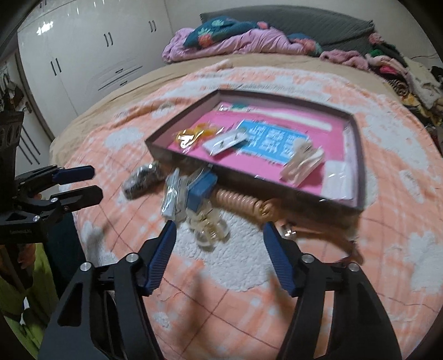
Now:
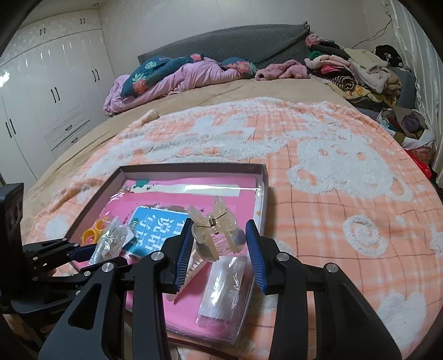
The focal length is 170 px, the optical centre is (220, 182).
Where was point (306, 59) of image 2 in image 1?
[367, 55]
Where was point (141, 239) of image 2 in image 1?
[254, 141]
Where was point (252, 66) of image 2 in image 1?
[318, 46]
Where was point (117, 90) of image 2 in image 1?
[178, 41]
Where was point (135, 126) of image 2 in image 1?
[210, 70]
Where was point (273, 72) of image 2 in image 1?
[337, 57]
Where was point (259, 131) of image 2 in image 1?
[334, 98]
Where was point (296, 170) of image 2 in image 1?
[367, 130]
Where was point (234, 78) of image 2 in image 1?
[299, 52]
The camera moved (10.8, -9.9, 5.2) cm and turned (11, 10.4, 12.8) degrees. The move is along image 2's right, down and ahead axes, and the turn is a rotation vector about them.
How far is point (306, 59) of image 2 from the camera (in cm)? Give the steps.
Match in image 1: (367, 55)
Lens distortion: too large to triangulate
Estimated depth ≈ 124.7 cm
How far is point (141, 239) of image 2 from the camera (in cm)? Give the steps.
Match in image 1: (254, 141)
Lens distortion: too large to triangulate
Estimated depth ≈ 21.5 cm
